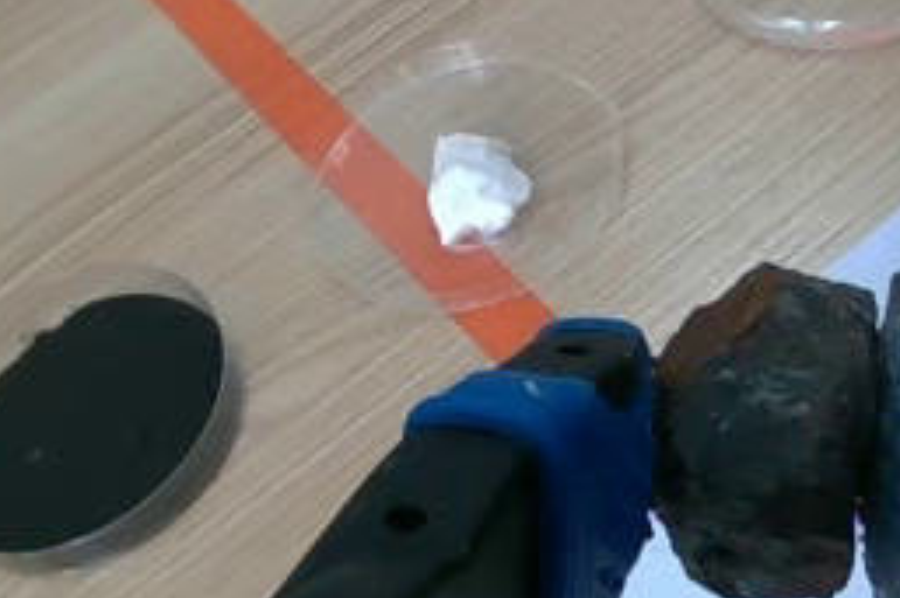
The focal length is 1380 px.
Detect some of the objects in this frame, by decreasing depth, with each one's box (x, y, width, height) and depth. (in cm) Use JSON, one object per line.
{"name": "clear petri dish", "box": [308, 45, 319, 266], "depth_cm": 39.3}
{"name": "white chunk", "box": [427, 133, 105, 115], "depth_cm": 36.6}

